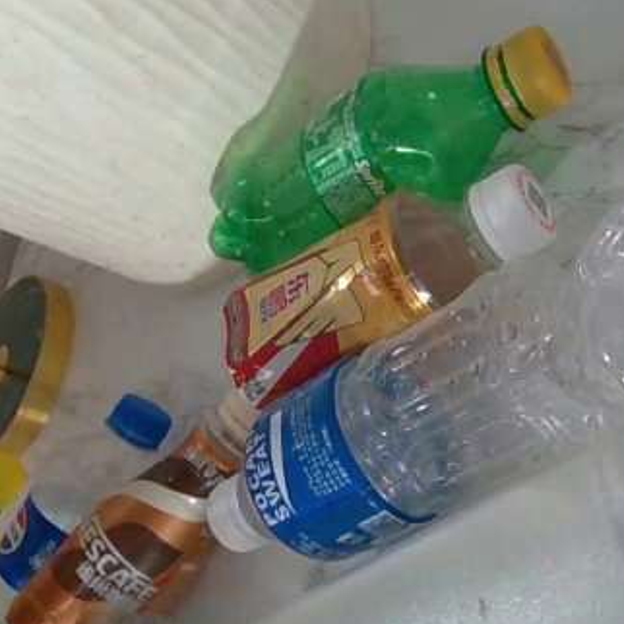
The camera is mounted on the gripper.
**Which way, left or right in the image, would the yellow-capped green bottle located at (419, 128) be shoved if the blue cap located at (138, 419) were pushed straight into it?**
right

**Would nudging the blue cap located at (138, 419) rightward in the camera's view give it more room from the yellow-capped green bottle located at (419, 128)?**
no

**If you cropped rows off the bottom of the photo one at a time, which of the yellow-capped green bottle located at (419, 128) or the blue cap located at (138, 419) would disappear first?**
the blue cap

